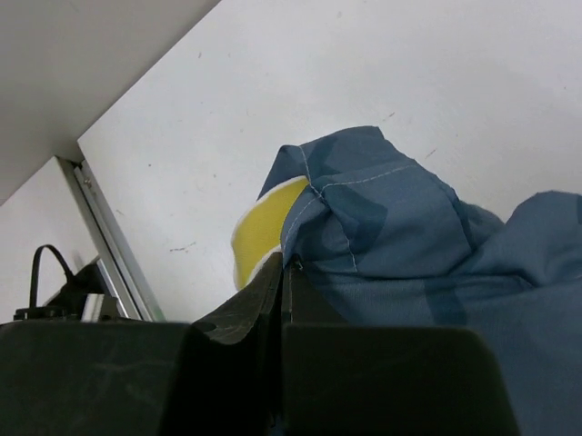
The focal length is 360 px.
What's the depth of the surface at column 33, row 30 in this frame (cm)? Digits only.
41.7
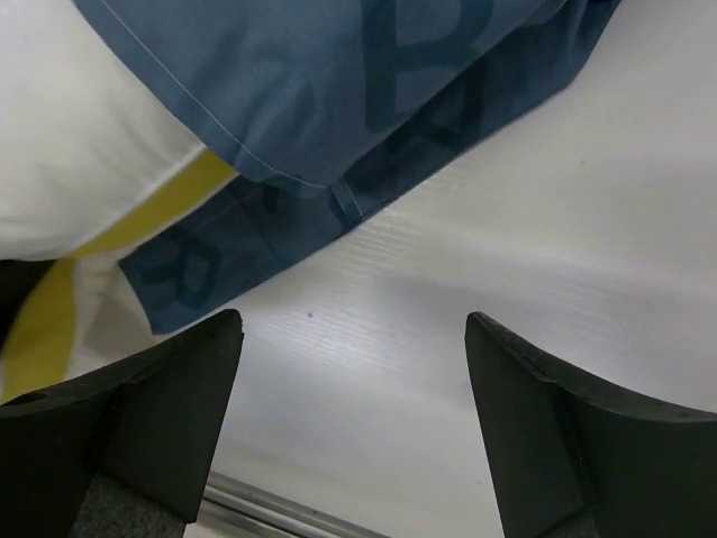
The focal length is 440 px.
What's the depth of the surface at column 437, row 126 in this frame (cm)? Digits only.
21.9
